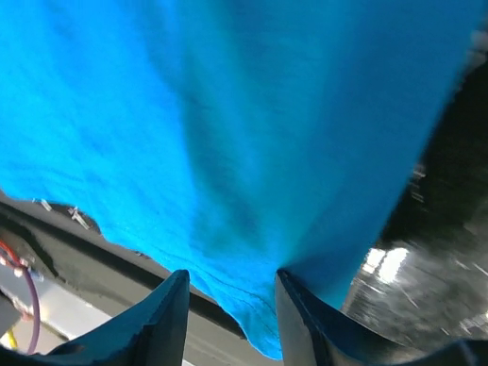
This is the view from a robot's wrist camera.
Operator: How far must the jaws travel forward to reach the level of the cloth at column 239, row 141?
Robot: 0.5 cm
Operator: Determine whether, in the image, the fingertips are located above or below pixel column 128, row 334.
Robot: above
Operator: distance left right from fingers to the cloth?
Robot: 0.3 cm right
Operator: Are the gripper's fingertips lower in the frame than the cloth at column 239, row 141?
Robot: yes
